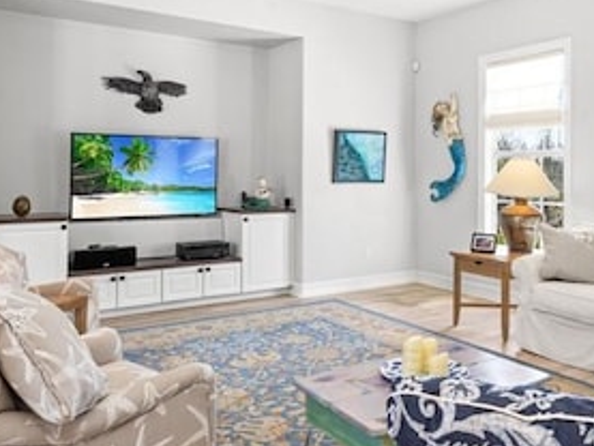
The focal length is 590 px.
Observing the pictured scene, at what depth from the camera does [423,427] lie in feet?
3.07

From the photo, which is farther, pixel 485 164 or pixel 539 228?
pixel 485 164

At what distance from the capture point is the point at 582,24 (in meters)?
4.50

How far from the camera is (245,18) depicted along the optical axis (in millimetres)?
5246

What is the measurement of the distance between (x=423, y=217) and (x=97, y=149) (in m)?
3.34

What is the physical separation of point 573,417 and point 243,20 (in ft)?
16.3

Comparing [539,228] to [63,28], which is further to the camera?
[63,28]

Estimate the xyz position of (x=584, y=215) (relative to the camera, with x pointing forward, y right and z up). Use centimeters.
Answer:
(461, 235, 7)

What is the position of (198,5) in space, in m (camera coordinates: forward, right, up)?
(5.02, -0.84, 1.89)

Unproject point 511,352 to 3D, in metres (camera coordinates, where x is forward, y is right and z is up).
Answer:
(3.99, 1.47, -0.87)

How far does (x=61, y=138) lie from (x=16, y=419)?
4010 mm

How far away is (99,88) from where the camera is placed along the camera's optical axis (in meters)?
5.41

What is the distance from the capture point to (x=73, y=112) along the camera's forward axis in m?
5.31

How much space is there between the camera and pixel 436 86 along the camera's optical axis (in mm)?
6013

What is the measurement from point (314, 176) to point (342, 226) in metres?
0.62

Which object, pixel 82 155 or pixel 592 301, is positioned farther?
pixel 82 155

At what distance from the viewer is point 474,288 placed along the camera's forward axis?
5.66 m

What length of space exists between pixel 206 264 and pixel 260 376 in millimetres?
2050

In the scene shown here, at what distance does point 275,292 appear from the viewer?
235 inches

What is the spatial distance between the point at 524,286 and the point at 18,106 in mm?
4288

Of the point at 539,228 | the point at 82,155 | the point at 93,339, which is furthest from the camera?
the point at 82,155

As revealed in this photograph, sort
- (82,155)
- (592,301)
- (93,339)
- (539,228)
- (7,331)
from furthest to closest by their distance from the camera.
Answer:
(82,155) → (539,228) → (592,301) → (93,339) → (7,331)

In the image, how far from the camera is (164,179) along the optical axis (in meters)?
5.57
